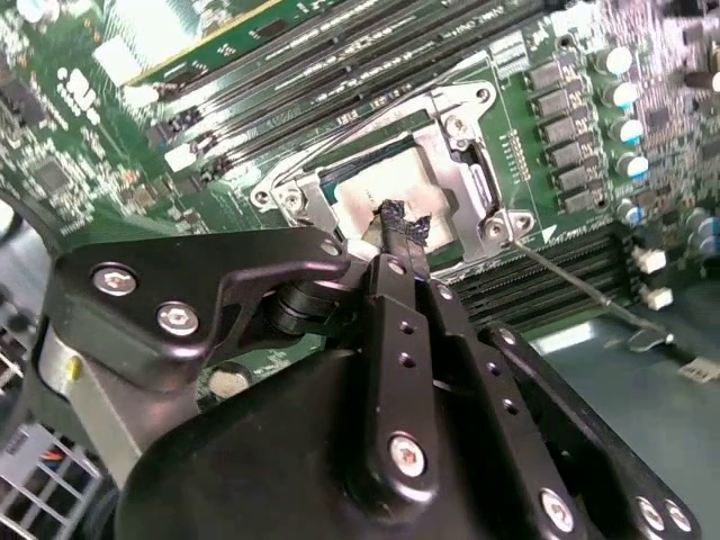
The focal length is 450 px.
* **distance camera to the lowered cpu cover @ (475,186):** 16 cm
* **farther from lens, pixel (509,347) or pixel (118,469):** pixel (509,347)
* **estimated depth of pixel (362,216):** 18 cm
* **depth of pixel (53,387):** 8 cm
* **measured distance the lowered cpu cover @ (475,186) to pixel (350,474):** 13 cm
